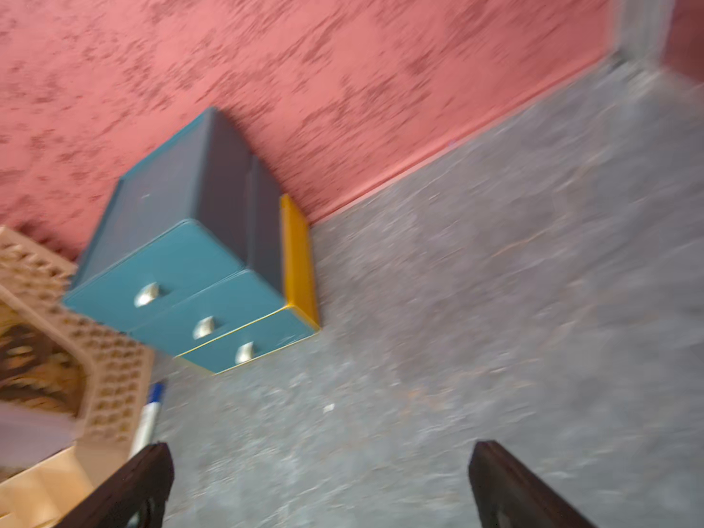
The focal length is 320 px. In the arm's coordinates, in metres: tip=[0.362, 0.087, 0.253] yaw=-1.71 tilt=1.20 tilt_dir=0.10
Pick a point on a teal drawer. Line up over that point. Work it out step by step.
Teal drawer: pixel (281, 327)
Going straight down, the gripper lands at: (476, 520)
Error right in the picture ≈ -0.169 m
Error up in the picture ≈ 0.188 m
Picture right, in the arm's axes = (cos(yaw), sin(yaw)) = (cos(-1.71), sin(-1.71)) = (-0.139, -0.990)
Picture up, in the arm's axes = (-sin(yaw), cos(yaw)) = (0.990, -0.139)
Move = error right * picture right + error up * picture up = -0.169 * (-0.139, -0.990) + 0.188 * (0.990, -0.139) = (0.210, 0.141) m
New position = tip + move = (0.362, 0.087) + (0.210, 0.141) = (0.572, 0.228) m
Length of the move = sqrt(0.210^2 + 0.141^2) = 0.253 m
Lined up before the move (within 0.02 m)? 0.253 >= 0.02, so no
